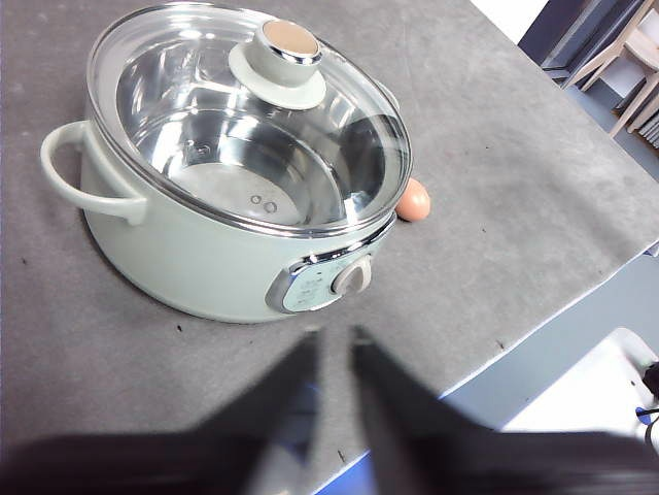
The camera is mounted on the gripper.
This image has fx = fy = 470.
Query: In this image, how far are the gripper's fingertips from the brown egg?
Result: Looks like 420 millimeters.
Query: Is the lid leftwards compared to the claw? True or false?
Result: True
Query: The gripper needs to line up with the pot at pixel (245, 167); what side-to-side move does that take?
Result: Best guess: 93 millimeters to the left.
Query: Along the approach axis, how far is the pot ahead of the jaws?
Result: Estimated 357 millimeters.
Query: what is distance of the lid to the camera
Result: Around 433 millimeters.
